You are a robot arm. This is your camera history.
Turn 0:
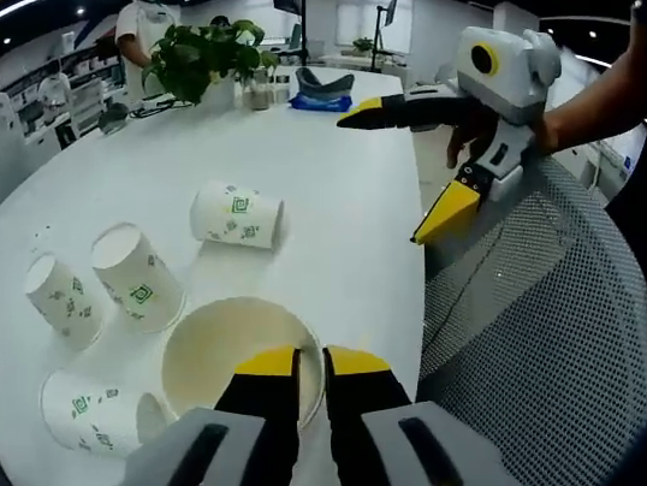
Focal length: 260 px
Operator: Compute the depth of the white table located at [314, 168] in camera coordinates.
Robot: 40.4 cm
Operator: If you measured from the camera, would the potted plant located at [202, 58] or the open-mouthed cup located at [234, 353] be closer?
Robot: the open-mouthed cup
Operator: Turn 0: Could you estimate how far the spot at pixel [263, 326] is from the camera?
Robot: 12.6 cm
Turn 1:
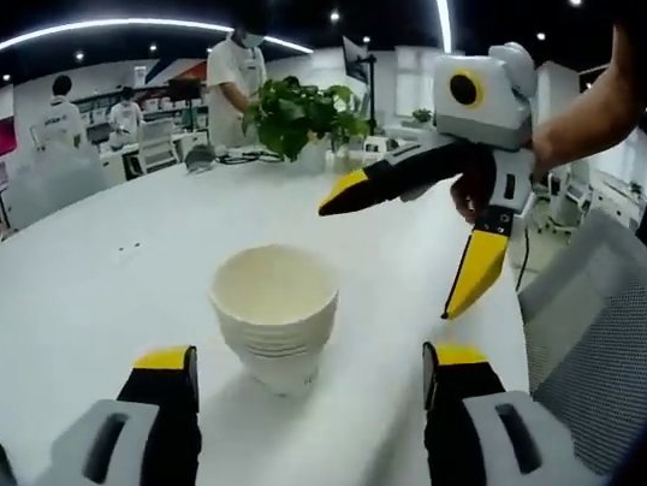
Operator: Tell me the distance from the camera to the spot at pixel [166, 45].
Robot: 328.6 cm
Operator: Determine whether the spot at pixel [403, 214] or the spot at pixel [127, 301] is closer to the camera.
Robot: the spot at pixel [127, 301]
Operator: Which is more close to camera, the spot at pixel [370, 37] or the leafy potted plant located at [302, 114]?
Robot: the leafy potted plant located at [302, 114]
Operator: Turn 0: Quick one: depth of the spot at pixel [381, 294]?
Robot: 24.1 cm
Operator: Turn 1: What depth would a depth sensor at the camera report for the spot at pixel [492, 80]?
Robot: 11.6 cm
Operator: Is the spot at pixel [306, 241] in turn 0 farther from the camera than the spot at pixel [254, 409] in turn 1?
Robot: yes
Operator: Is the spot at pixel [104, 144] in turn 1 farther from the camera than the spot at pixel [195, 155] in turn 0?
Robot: yes
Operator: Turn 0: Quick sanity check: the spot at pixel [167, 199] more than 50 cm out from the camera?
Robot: no
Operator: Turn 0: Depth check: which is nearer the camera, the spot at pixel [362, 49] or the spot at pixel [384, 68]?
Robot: the spot at pixel [384, 68]
